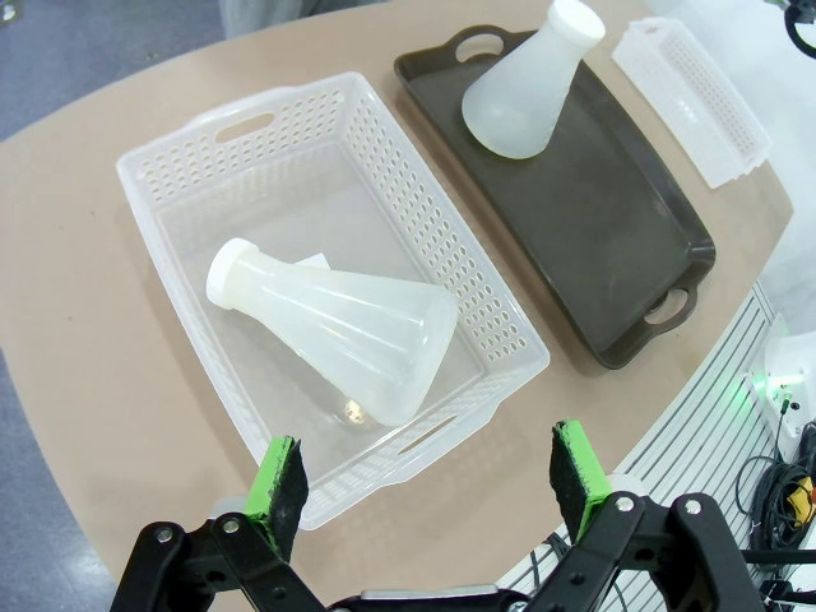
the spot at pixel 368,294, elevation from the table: 3in.
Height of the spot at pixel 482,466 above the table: 0in.
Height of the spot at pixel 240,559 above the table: 10in.
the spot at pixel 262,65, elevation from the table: 0in.
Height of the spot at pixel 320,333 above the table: 3in.
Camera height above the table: 14in.
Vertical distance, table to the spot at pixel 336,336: 3in.
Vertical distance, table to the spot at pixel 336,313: 3in.
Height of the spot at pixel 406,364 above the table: 4in.
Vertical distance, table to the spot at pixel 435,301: 3in.
